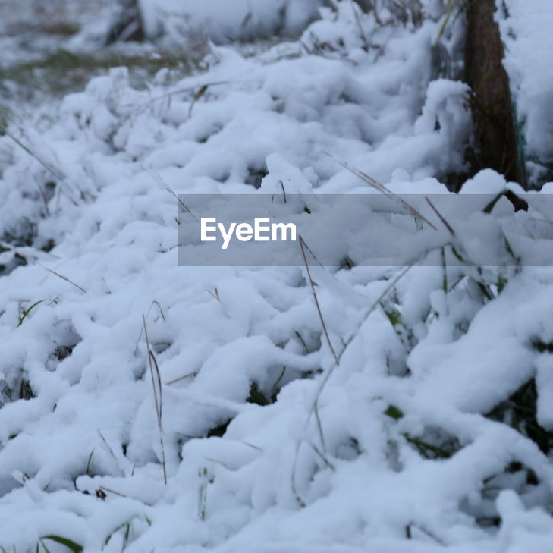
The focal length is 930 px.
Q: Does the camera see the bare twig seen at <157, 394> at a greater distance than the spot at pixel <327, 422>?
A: yes
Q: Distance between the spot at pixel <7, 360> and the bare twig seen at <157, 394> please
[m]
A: about 0.233 m
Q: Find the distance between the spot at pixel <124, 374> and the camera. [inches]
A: about 38.4 in
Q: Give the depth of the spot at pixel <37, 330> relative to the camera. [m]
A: about 1.058 m
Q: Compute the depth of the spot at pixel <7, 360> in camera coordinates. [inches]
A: about 40.9 in
